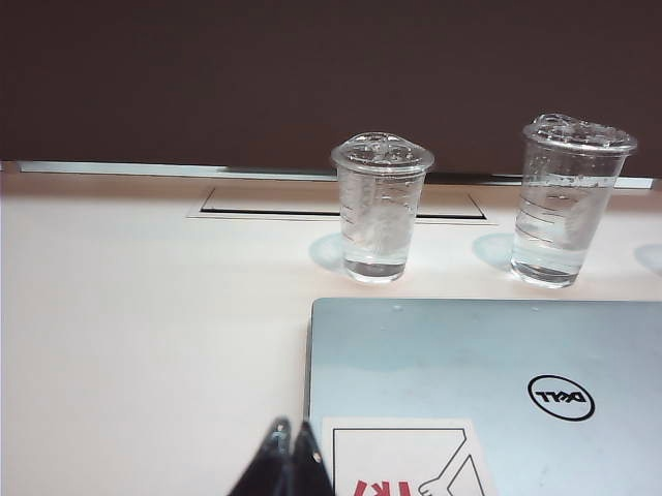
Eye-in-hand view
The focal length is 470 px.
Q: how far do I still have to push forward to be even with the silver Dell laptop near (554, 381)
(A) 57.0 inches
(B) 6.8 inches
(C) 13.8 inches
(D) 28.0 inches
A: (B) 6.8 inches
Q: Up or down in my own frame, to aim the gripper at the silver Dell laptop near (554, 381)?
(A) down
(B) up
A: (A) down
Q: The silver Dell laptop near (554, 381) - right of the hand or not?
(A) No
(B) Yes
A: (B) Yes
